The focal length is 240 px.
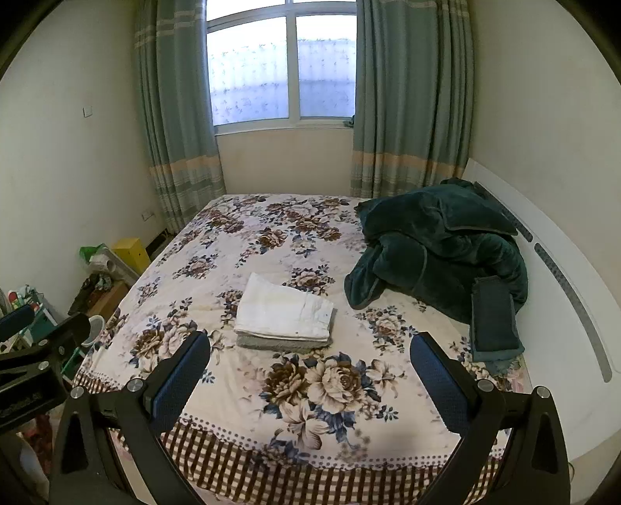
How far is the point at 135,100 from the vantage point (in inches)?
55.54

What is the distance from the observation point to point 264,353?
0.73m

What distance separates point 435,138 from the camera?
4.640 feet

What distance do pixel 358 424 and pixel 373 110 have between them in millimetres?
1719

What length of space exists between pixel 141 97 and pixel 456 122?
2.57m

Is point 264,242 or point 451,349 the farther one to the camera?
point 264,242

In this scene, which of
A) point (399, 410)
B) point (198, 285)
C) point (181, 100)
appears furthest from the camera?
point (181, 100)

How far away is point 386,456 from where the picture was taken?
1.463ft

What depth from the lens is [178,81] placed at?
1336mm

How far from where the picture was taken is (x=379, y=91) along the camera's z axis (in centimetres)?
130.3

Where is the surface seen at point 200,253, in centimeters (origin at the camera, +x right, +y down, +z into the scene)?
(-59.0, 0.0, 118.8)

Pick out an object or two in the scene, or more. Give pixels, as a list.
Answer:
- white headboard (561, 296)

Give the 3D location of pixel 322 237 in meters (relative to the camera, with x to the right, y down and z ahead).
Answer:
(0.066, -0.079, 1.275)

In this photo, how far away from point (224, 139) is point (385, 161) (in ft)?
4.29

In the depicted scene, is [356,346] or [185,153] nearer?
[356,346]

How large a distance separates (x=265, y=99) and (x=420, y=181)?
1.40 meters

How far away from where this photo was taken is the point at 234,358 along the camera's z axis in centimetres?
71.0

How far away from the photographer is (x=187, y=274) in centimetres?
105.4
